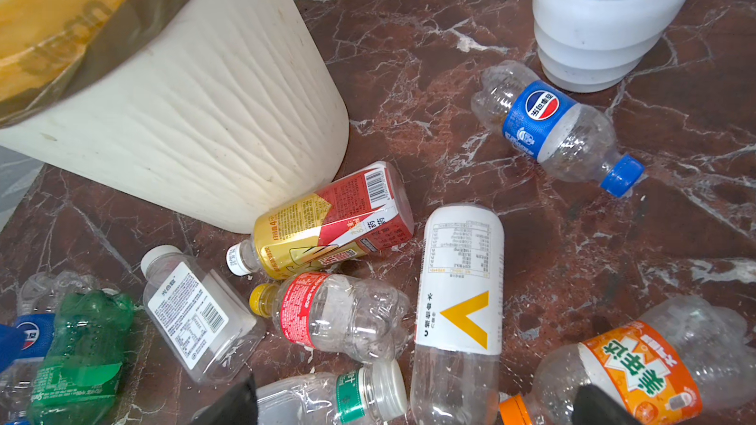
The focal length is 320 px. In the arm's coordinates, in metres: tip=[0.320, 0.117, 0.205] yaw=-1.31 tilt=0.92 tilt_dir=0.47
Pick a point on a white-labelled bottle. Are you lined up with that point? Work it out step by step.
White-labelled bottle: at (458, 310)
Going straight down, the gripper lands at: (461, 382)
Offset right in the picture ~ 0.002 m
Offset up in the picture ~ 0.043 m
Picture right, in the arm's axes = (cos(yaw), sin(yaw)) = (cos(-1.31), sin(-1.31)) = (0.258, -0.966)
Picture up, in the arm's axes = (-sin(yaw), cos(yaw)) = (0.966, 0.258)
Move = offset right * picture right + offset up * picture up = 0.002 * (0.258, -0.966) + 0.043 * (0.966, 0.258) = (0.042, 0.009) m
Goal = tip + move = (0.320, 0.117) + (0.042, 0.009) = (0.362, 0.126) m
Distance to move = sqrt(0.042**2 + 0.009**2) = 0.043 m
Lined up (within 0.02 m)? 0.043 >= 0.02, so no
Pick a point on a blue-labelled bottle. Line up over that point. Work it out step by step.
Blue-labelled bottle: at (562, 132)
Going straight down, the gripper lands at: (461, 382)
Offset right in the picture ~ 0.096 m
Offset up in the picture ~ 0.175 m
Picture right, in the arm's axes = (cos(yaw), sin(yaw)) = (cos(-1.31), sin(-1.31)) = (0.258, -0.966)
Picture up, in the arm's axes = (-sin(yaw), cos(yaw)) = (0.966, 0.258)
Move = offset right * picture right + offset up * picture up = 0.096 * (0.258, -0.966) + 0.175 * (0.966, 0.258) = (0.194, -0.048) m
Goal = tip + move = (0.320, 0.117) + (0.194, -0.048) = (0.514, 0.069) m
Distance to move = sqrt(0.194**2 + (-0.048)**2) = 0.200 m
Lined up already (within 0.02 m)? 0.200 >= 0.02, so no
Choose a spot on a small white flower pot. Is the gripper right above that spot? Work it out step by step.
Small white flower pot: at (598, 33)
Going straight down, the gripper lands at: (461, 382)
Offset right in the picture ~ 0.129 m
Offset up in the picture ~ 0.236 m
Picture right, in the arm's axes = (cos(yaw), sin(yaw)) = (cos(-1.31), sin(-1.31)) = (0.258, -0.966)
Picture up, in the arm's axes = (-sin(yaw), cos(yaw)) = (0.966, 0.258)
Move = offset right * picture right + offset up * picture up = 0.129 * (0.258, -0.966) + 0.236 * (0.966, 0.258) = (0.261, -0.064) m
Goal = tip + move = (0.320, 0.117) + (0.261, -0.064) = (0.581, 0.053) m
Distance to move = sqrt(0.261**2 + (-0.064)**2) = 0.269 m
Lined up (within 0.02 m)? 0.269 >= 0.02, so no
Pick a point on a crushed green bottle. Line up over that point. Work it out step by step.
Crushed green bottle: at (75, 385)
Going straight down, the gripper lands at: (461, 382)
Offset right in the picture ~ -0.367 m
Offset up in the picture ~ -0.005 m
Picture right, in the arm's axes = (cos(yaw), sin(yaw)) = (cos(-1.31), sin(-1.31)) = (0.258, -0.966)
Picture up, in the arm's axes = (-sin(yaw), cos(yaw)) = (0.966, 0.258)
Move = offset right * picture right + offset up * picture up = -0.367 * (0.258, -0.966) + (-0.005) * (0.966, 0.258) = (-0.100, 0.353) m
Goal = tip + move = (0.320, 0.117) + (-0.100, 0.353) = (0.220, 0.470) m
Distance to move = sqrt((-0.100)**2 + 0.353**2) = 0.367 m
Lined up already (within 0.02 m)? 0.367 >= 0.02, so no
